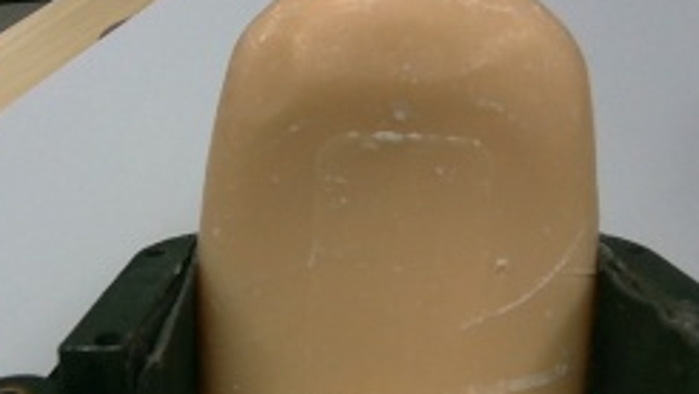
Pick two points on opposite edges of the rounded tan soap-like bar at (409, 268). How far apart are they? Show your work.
Physical span ~ 5.5 cm
Edges: (201, 268), (594, 268)
Apparent span = 594 - 201 = 393 px
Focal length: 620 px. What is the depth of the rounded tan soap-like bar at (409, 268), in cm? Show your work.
Distance = focal length * physical span / apparent span = 620 * 5.5 / 393 = 8.7 cm
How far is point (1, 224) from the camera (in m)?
0.264
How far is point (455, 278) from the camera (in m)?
0.080
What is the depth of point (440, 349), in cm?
8.0
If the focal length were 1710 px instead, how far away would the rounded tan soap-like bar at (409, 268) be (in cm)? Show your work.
Distance = focal length * physical span / apparent span = 1710 * 5.5 / 393 = 23.9 cm
